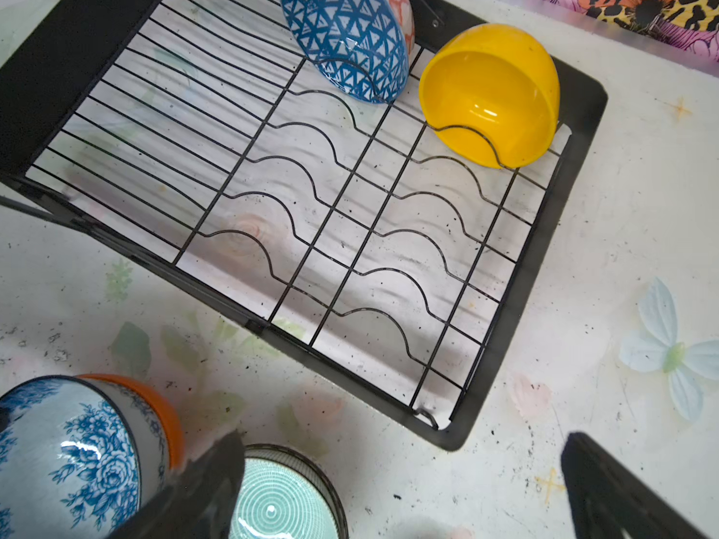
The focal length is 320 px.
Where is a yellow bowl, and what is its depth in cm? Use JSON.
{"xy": [489, 80], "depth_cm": 26.3}
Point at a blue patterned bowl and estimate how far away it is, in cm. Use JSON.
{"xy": [51, 479], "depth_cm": 22.0}
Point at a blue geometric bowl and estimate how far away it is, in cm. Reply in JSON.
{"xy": [344, 26], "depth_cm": 29.3}
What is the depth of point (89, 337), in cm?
27.1
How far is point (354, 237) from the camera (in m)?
0.280
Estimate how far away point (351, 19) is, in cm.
28.9
